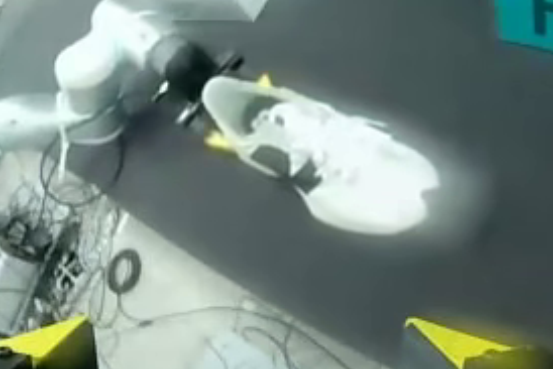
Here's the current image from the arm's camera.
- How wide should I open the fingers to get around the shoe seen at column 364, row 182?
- Best guess: 95 mm.
